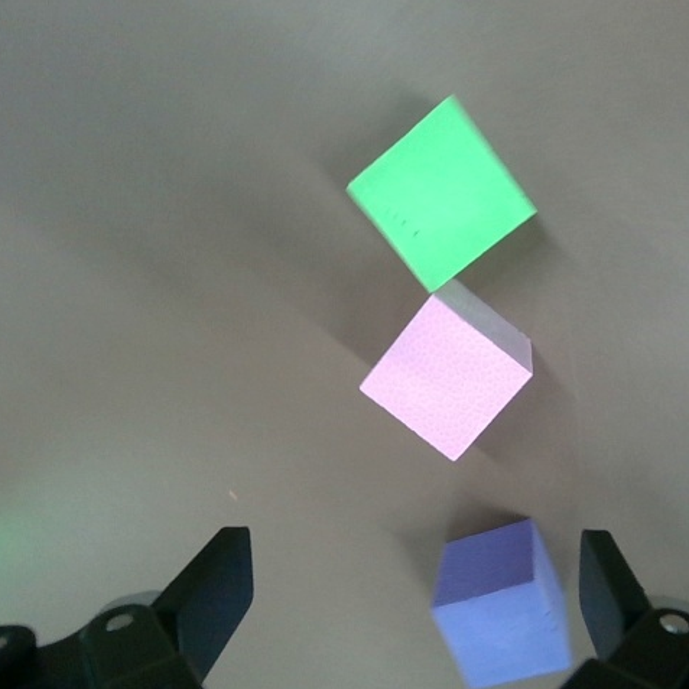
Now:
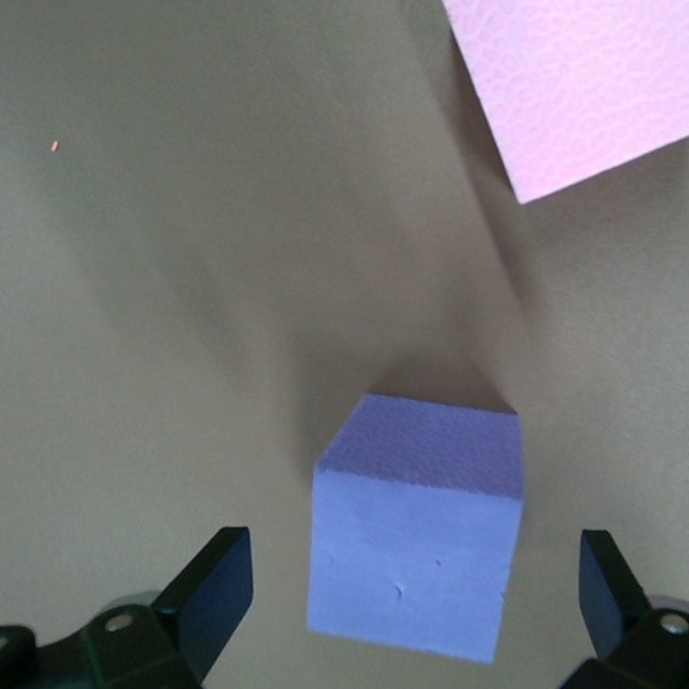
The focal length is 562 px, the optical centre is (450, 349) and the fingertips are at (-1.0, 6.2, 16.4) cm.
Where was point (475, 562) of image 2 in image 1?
[531, 619]
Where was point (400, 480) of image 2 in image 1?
[474, 596]
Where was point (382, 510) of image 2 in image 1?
[473, 614]
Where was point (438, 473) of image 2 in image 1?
[490, 583]
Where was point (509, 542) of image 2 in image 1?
[540, 601]
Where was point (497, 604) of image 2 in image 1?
[554, 635]
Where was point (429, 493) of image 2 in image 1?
[490, 596]
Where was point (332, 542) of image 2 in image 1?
[460, 640]
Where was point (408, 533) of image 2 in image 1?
[491, 620]
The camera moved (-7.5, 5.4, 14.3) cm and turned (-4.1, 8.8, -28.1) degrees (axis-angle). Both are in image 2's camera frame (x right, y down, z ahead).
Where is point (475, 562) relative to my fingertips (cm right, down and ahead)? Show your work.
Match in image 1: (531, 619)
Lens distortion: small
With the camera's turn undone = (531, 619) rotated by (4.1, -8.8, 28.1) degrees = (323, 560)
Parallax in x = 323 - 475 = -152 px
Pixels from centre = 323 - 450 = -127 px
Depth = (focal length · move right - pixels from centre · move ahead) / parallax = (562 · (-7.5) - (-127) · 14.3) / (-152) = (-4215 - (-1816.1)) / (-152) = -2398.9 / (-152) = 15.8 cm
Right of the camera = (x - centre x) · depth / focal length = (475 - 450) · 15.8 / 562 = 0.7 cm
Down from the camera = (y - centre y) · depth / focal length = (562 - 349) · 15.8 / 562 = 6.0 cm
Offset = (right, down, depth) - fingertips = (0.7, 6.0, 15.8) - (-1.0, 6.2, 16.4) = (1.7, -0.2, -0.6) cm
If I closed now, would that point be between the fingertips? yes
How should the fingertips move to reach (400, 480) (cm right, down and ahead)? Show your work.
Match in image 1: (474, 596)
Lens distortion: small
With the camera's turn undone = (474, 596) rotated by (4.1, -8.8, 28.1) degrees = (282, 517)
Parallax in x = 282 - 400 = -118 px
Pixels from centre = 282 - 450 = -168 px
Depth = (focal length · move right - pixels from centre · move ahead) / parallax = (562 · (-7.5) - (-168) · 14.3) / (-118) = (-4215 - (-2402.4)) / (-118) = -1812.6 / (-118) = 15.4 cm
Right of the camera = (x - centre x) · depth / focal length = (400 - 450) · 15.4 / 562 = -1.4 cm
Down from the camera = (y - centre y) · depth / focal length = (480 - 349) · 15.4 / 562 = 3.6 cm
Offset = (right, down, depth) - fingertips = (-1.4, 3.6, 15.4) - (-1.0, 6.2, 16.4) = (-0.4, -2.6, -1.0) cm
If I closed now, would that point be between the fingertips? no
